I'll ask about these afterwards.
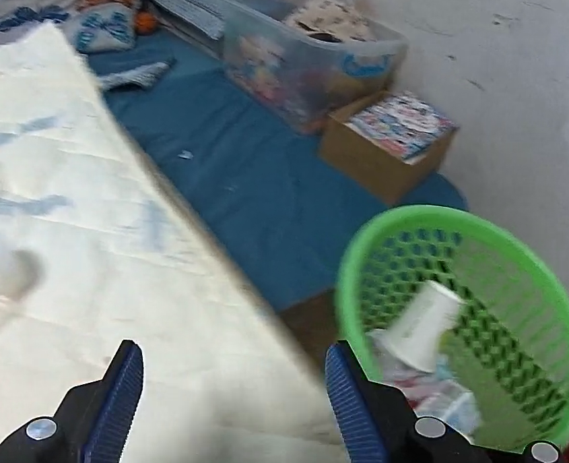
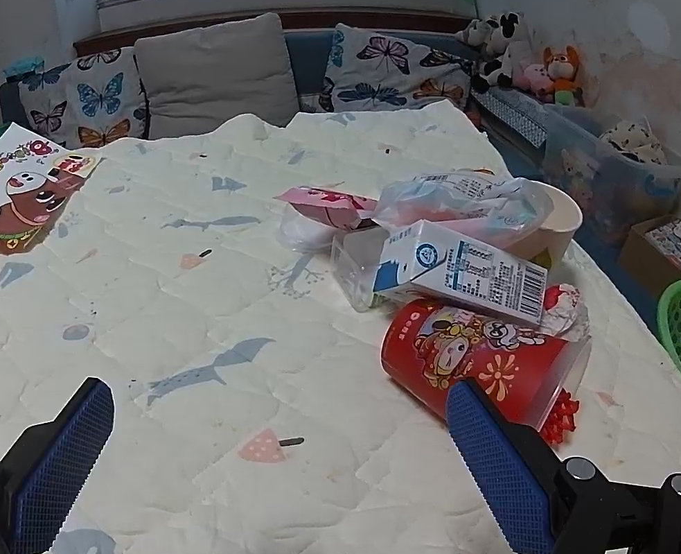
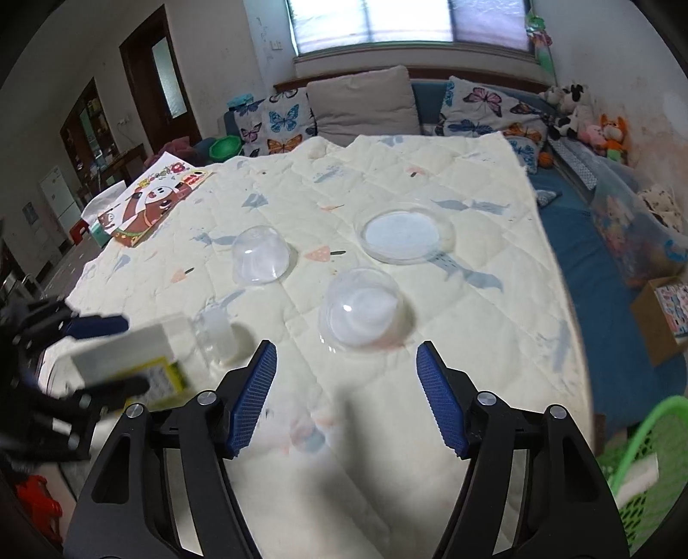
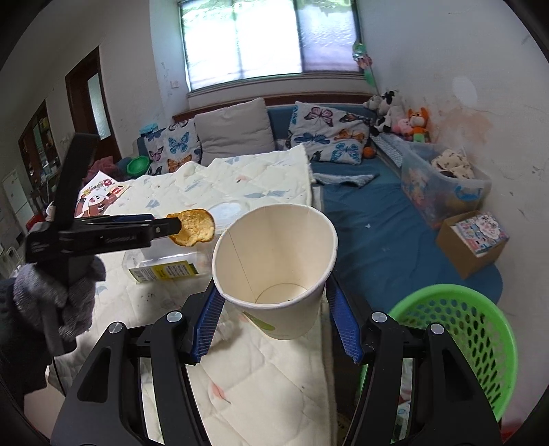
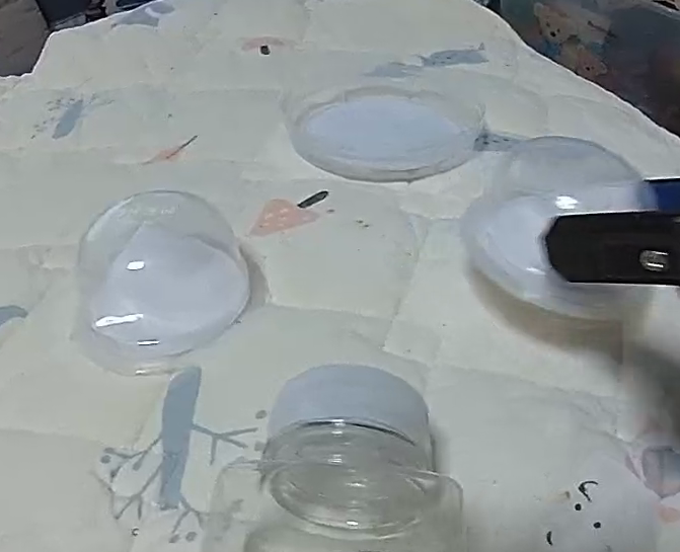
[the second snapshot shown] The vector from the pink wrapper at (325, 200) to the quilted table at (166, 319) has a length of 15.9 cm.
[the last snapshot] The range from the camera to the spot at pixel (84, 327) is 21.1 cm.
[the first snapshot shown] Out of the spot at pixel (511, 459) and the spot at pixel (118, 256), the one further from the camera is the spot at pixel (118, 256).
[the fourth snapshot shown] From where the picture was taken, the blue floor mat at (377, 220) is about 79.8 cm away.
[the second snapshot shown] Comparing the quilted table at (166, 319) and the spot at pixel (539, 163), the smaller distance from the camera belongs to the quilted table at (166, 319).
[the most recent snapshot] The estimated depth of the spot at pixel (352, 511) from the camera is 11.3 cm.
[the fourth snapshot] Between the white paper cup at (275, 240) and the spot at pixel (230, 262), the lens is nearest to the spot at pixel (230, 262).
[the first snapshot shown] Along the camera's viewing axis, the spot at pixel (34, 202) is 26.9 cm out.
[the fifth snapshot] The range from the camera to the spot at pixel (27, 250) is 25.0 cm.
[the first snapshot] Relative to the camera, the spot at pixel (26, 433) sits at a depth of 6.4 cm.
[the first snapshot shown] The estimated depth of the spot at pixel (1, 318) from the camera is 20.0 cm.
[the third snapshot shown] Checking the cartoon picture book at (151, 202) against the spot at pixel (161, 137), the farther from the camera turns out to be the spot at pixel (161, 137).
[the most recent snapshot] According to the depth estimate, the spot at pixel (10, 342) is 20.8 cm from the camera.
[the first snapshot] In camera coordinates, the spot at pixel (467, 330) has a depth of 47.1 cm.
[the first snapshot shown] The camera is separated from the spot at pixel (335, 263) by 70.7 cm.
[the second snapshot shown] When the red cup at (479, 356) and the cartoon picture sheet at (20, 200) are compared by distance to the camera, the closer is the red cup.
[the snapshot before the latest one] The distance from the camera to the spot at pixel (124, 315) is 21.9 cm.
